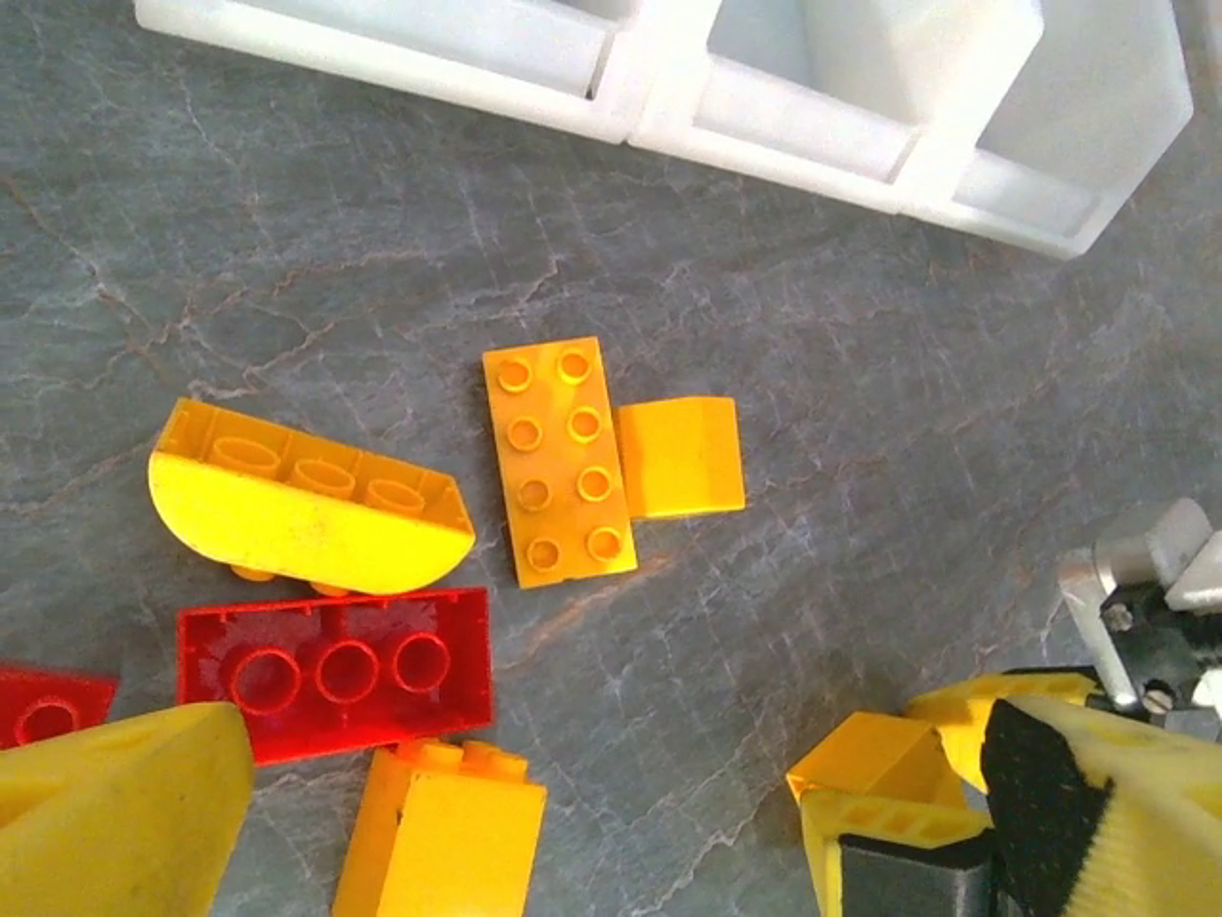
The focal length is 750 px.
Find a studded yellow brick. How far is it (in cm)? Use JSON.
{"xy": [558, 459], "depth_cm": 19.9}
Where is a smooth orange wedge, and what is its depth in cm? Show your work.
Location: (680, 455)
Endpoints: (673, 398), (688, 517)
Size in pixels = √((688 - 673)² + (517 - 398)²) = 120 px
True size ≈ 3.3 cm
Distance from the camera = focal length · true size / size in pixels = 750 · 3.3 / 120 = 20.6 cm
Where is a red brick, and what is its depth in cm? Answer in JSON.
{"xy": [335, 669], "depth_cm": 16.1}
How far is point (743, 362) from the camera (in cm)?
25.9
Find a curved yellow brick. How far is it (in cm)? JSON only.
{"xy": [306, 512], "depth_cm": 14.6}
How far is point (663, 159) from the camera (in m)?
0.256
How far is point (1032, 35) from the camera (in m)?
0.240
